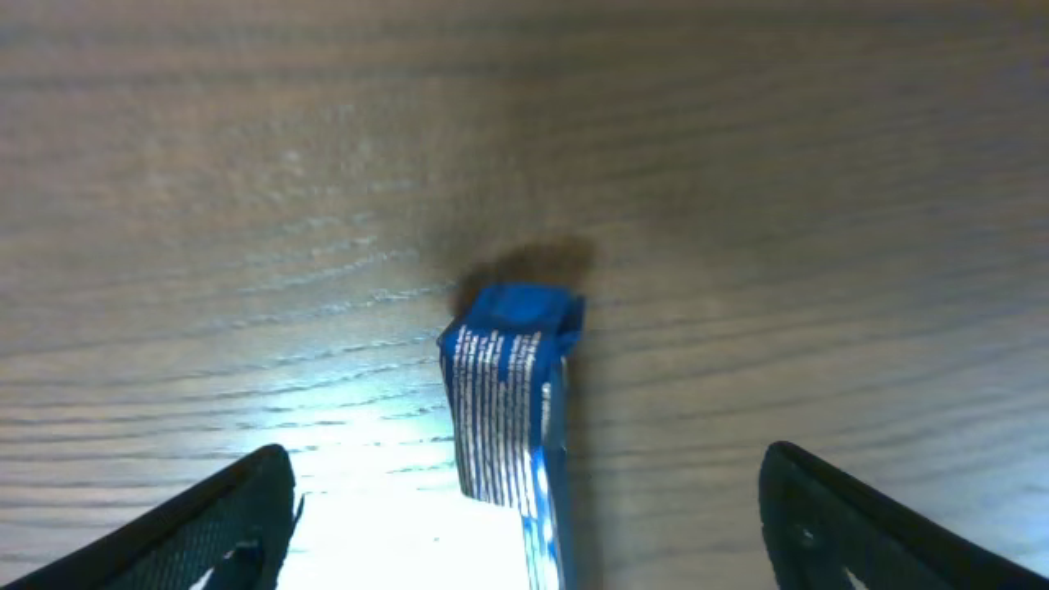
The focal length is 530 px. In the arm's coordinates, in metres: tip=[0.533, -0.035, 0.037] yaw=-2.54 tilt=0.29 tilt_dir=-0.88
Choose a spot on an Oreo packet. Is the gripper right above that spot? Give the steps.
Oreo packet: pixel (508, 343)
Spot straight below the gripper: (521, 449)
Gap right in the image ≈ -0.002 m
Gap up in the image ≈ 0.021 m
Image right, in the arm's axes = (cos(yaw), sin(yaw)) = (cos(-2.54), sin(-2.54)) = (-0.824, -0.566)
Image up, in the arm's axes = (-sin(yaw), cos(yaw)) = (0.566, -0.824)
Move = gap right × image right + gap up × image up = -0.002 × (-0.824, -0.566) + 0.021 × (0.566, -0.824) = (0.014, -0.016) m
Goal = tip + move = (0.533, -0.035) + (0.014, -0.016) = (0.547, -0.051) m
Distance to move = √(0.014² + (-0.016)²) = 0.021 m
Lined up (within 0.02 m)? 0.021 ≥ 0.02, so no
